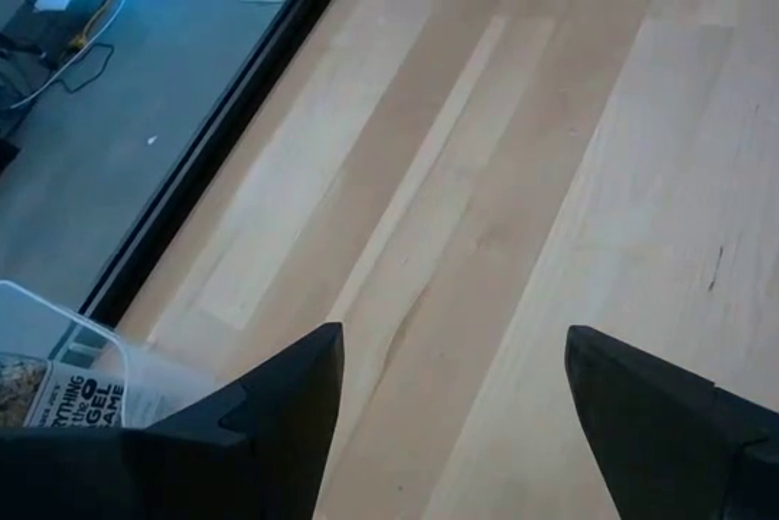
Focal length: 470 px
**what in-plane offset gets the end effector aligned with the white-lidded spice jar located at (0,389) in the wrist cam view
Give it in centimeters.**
17.6 centimeters to the left and 5.8 centimeters down

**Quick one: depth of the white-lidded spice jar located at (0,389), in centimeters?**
approx. 19.1 centimeters

